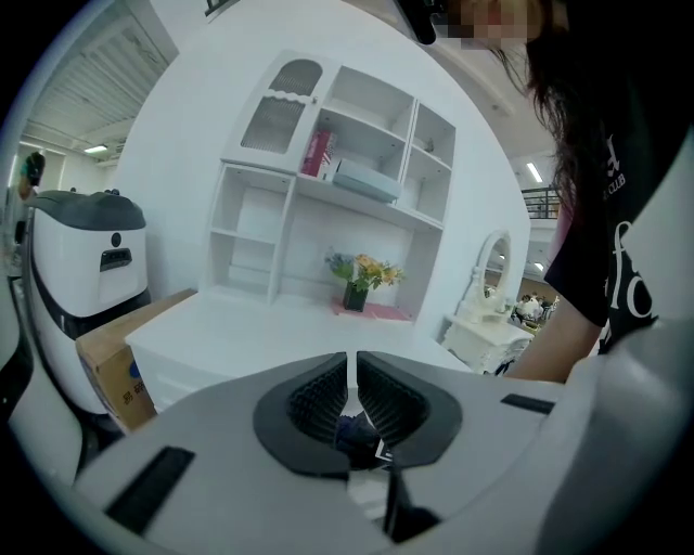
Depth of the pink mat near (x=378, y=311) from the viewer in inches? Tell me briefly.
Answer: Roughly 32.6 inches from the viewpoint.
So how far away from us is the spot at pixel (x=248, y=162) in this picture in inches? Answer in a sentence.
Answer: The camera is 17.7 inches from the spot at pixel (x=248, y=162).
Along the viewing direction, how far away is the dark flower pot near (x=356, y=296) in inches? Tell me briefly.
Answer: Roughly 29.0 inches.
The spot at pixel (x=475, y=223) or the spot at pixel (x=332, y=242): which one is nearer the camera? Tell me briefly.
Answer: Closer: the spot at pixel (x=332, y=242)
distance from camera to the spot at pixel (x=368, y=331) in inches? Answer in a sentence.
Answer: I'd estimate 24.2 inches.
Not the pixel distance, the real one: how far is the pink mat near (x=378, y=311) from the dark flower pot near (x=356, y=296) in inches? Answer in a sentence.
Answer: I get 7.0 inches.
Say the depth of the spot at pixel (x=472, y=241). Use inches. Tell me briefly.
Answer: 43.0 inches, roughly.
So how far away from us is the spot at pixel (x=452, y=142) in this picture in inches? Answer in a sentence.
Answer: I'd estimate 25.7 inches.
